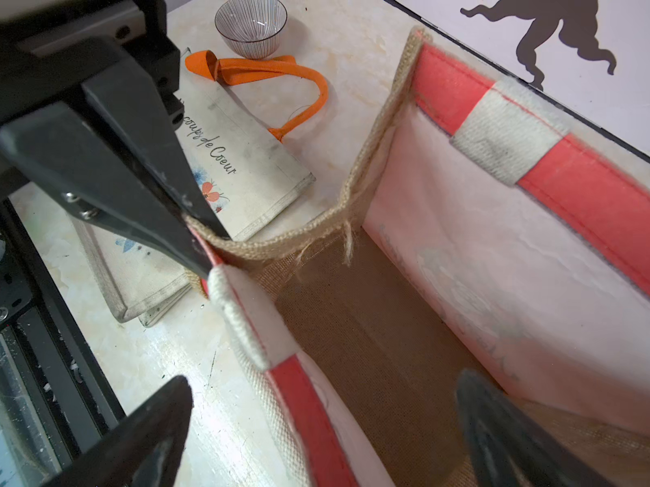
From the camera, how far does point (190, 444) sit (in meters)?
0.286

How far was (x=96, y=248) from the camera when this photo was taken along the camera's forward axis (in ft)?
1.050

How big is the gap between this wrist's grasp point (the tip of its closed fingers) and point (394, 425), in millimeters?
241

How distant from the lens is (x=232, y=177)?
14.55 inches

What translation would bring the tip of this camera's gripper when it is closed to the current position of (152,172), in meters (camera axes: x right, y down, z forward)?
(-0.066, -0.073, 0.006)

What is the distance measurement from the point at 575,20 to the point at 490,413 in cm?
57.3

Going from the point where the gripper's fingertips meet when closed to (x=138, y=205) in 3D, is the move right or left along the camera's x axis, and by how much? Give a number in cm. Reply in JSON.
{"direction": "left", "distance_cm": 6.9}

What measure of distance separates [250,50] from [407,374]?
1.572ft

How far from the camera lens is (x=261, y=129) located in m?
0.384

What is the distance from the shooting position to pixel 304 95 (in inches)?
17.53

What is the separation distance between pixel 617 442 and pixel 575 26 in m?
0.509

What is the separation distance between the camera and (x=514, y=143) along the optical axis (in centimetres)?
13.7

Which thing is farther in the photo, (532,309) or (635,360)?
(532,309)

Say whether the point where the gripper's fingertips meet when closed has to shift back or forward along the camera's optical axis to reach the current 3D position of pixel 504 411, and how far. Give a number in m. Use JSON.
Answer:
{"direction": "back", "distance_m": 0.019}

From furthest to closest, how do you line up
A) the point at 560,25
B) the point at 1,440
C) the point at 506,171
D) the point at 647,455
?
the point at 560,25, the point at 1,440, the point at 647,455, the point at 506,171

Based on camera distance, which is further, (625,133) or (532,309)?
(625,133)

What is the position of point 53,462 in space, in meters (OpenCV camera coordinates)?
(-0.270, 0.203, 0.279)

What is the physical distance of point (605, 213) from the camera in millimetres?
127

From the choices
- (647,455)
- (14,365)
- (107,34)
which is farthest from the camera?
(14,365)

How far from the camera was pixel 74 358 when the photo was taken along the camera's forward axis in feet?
1.041

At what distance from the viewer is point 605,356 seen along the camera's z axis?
0.568 ft

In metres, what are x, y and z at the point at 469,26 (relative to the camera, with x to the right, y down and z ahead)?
(0.266, -0.371, 0.488)

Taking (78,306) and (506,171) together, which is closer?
(506,171)

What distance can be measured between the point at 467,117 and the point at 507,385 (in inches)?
10.78

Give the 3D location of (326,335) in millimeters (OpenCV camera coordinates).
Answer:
(2, 98, 320)

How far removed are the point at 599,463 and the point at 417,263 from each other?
0.578 feet

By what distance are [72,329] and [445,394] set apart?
0.431 m
